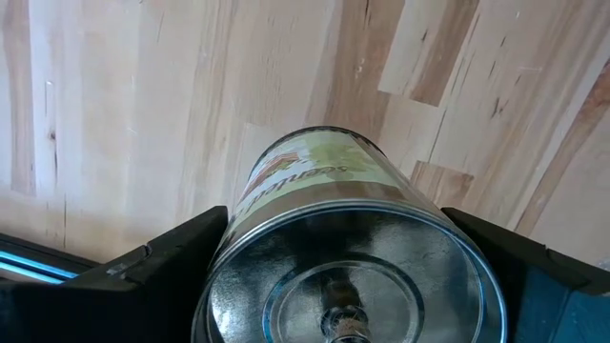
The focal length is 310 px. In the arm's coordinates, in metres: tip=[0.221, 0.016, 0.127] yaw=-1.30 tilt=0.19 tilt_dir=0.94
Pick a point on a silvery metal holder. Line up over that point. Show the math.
Silvery metal holder: at (348, 256)
Going straight down, the gripper lands at: (336, 227)
Gap right in the image ~ 0.004 m
Gap up in the image ~ 0.005 m (measured in the arm's xy plane; from this camera angle, the point appears below the landing spot)
Image right, in the arm's axes = (cos(yaw), sin(yaw)) = (cos(-1.30), sin(-1.30)) = (0.267, -0.964)
Image up, in the arm's axes = (-sin(yaw), cos(yaw)) = (0.964, 0.267)
Move = gap right * image right + gap up * image up = 0.004 * (0.267, -0.964) + 0.005 * (0.964, 0.267) = (0.006, -0.003) m
New position = tip + move = (0.221, 0.016) + (0.006, -0.003) = (0.227, 0.013) m
Distance to move = sqrt(0.006**2 + (-0.003)**2) = 0.007 m
Lined up to begin with (within 0.02 m)? 0.007 < 0.02, so yes
